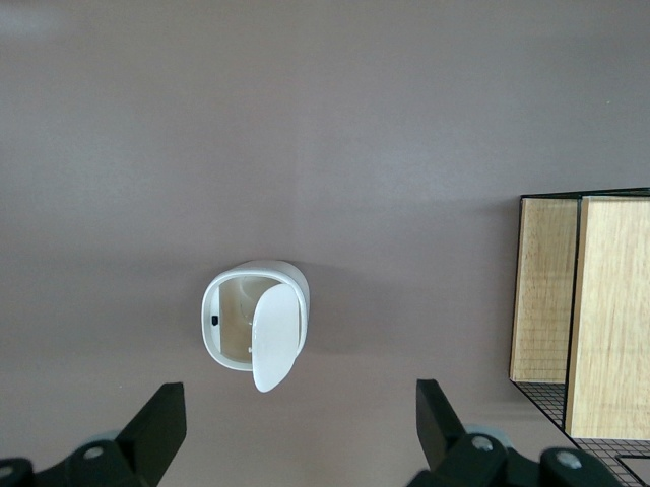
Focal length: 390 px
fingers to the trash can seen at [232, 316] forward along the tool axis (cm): 35.5
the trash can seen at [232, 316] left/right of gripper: left
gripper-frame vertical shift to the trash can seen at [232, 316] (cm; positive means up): -8.8
